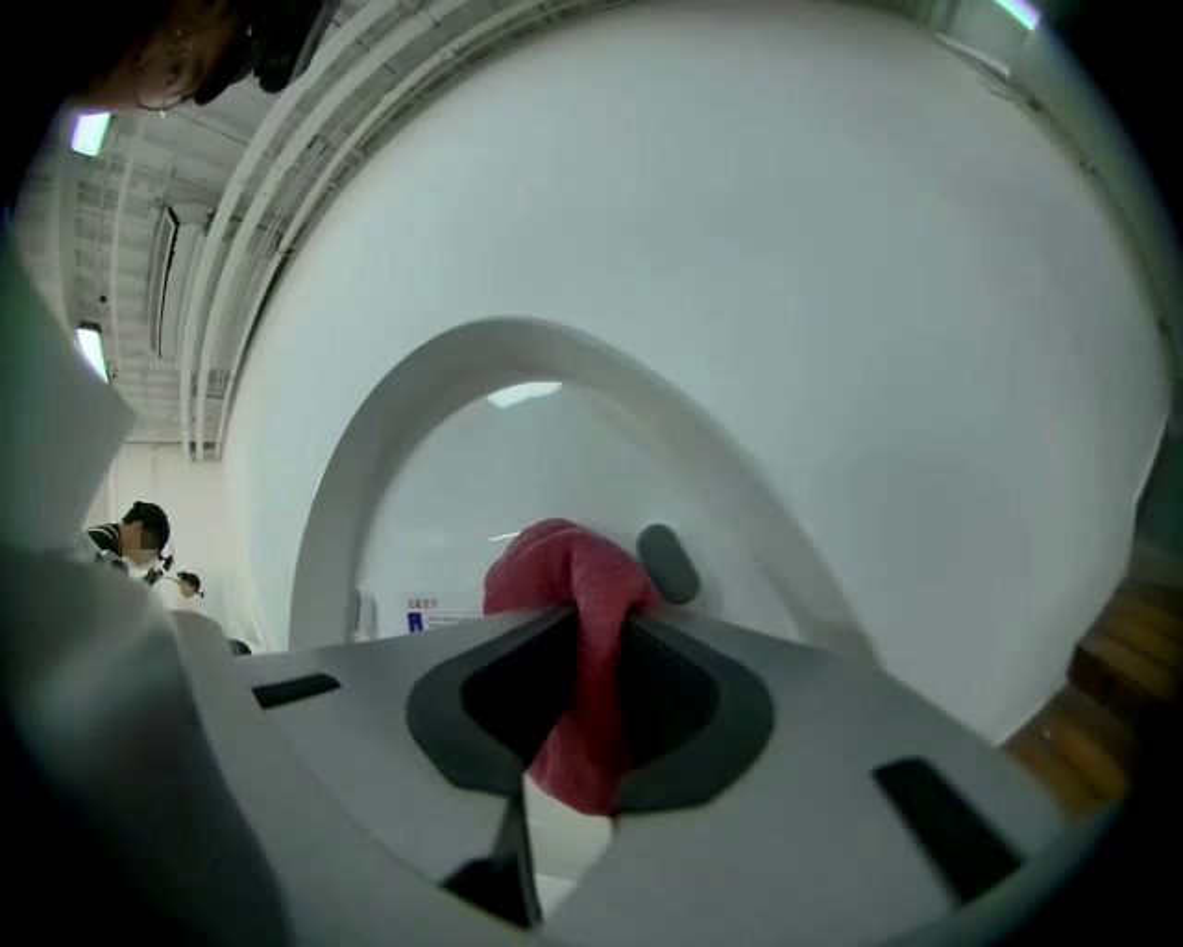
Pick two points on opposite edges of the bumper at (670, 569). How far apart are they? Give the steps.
Actual size ≈ 3.7 cm
Edges: (647, 528), (689, 602)
Size in pixels = √((689 - 647)² + (602 - 528)²) = 85 px
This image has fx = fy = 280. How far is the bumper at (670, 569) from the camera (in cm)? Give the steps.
Distance = focal length · actual size / size in pixels = 280 · 3.7 / 85 = 12.2 cm
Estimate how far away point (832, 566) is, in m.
0.102
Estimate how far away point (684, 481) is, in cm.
13.3
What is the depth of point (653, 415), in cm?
14.8
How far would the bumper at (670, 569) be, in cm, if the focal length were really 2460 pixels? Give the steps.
Distance = focal length · actual size / size in pixels = 2460 · 3.7 / 85 = 107.1 cm
